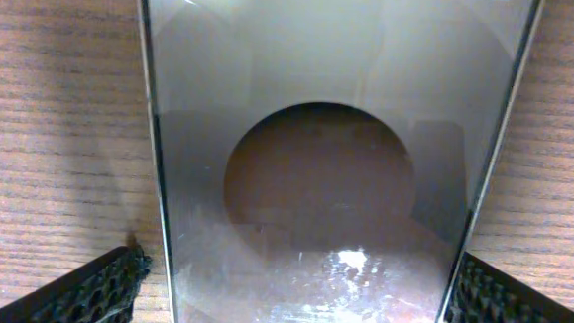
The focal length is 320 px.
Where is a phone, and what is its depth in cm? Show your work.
Position in the image: (332, 80)
Edges: (155, 153), (497, 153)
Size in pixels = 497 − 155 = 342 px
Physical size ≈ 8.9 cm
Distance from the camera = focal length × physical size / size in pixels = 320 × 8.9 / 342 = 8.3 cm
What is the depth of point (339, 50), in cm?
7.4
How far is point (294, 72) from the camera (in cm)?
7.6
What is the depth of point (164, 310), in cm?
10.3
